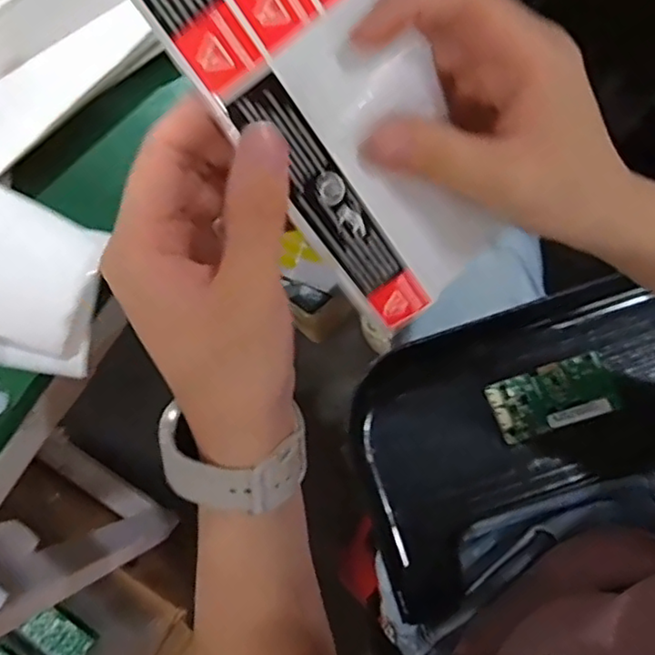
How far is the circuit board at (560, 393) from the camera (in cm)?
49.2
